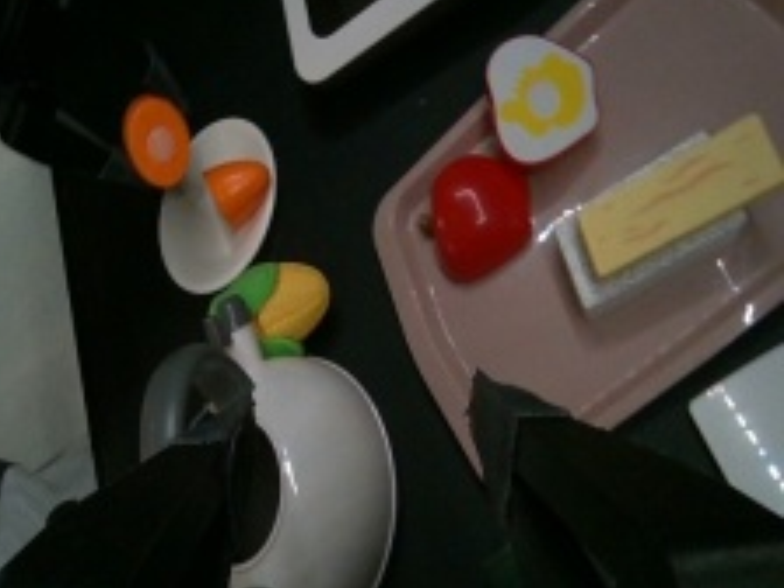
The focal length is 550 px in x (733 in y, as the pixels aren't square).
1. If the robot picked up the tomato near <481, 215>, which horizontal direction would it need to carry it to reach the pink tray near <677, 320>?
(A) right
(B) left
A
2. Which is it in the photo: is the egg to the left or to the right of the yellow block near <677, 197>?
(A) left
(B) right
A
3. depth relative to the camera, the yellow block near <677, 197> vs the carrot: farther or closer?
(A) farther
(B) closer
B
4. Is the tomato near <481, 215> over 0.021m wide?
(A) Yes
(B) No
A
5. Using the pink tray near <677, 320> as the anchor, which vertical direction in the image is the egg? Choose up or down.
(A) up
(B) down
A
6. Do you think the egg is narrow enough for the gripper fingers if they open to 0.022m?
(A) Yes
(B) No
B
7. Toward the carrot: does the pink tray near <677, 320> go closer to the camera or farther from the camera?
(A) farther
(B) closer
A
